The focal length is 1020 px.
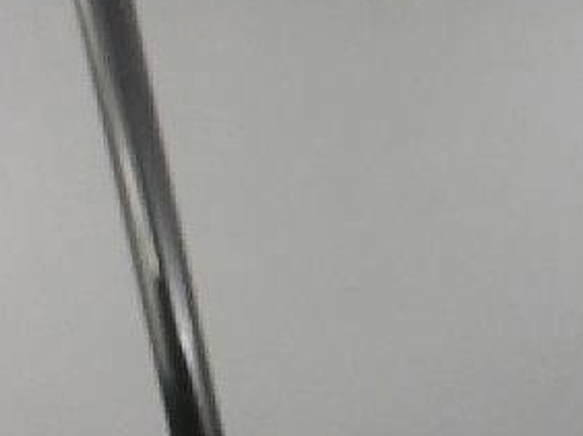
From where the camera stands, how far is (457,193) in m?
0.40

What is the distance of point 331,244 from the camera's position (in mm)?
386

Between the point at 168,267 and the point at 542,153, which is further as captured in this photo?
the point at 542,153

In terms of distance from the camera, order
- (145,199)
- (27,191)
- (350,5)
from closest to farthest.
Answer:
(145,199), (27,191), (350,5)

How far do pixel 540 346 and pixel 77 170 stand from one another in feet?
0.61

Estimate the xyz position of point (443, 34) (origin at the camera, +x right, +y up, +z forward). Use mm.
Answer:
(62, 75, 427)

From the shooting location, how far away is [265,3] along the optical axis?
425 millimetres

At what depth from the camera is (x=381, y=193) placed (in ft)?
1.30

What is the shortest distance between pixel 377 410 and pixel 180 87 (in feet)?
0.49

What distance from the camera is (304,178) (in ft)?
1.30

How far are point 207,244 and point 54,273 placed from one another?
58 mm

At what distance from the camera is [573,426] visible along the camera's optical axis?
0.37 meters

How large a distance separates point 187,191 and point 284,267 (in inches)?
1.88

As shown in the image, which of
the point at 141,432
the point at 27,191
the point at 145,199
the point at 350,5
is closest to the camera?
the point at 145,199

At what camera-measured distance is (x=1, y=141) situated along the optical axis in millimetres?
389

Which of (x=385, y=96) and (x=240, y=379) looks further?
(x=385, y=96)

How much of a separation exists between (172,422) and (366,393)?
260 millimetres

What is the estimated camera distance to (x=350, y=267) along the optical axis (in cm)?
38.3

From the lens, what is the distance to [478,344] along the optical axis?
37.6 centimetres

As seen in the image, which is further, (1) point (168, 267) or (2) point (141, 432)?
(2) point (141, 432)

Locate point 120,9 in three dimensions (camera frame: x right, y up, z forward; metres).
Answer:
(-0.018, 0.022, 0.107)

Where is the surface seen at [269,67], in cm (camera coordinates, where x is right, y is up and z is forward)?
(-0.9, 6.1, 41.4)

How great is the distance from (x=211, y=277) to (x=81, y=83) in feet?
0.32
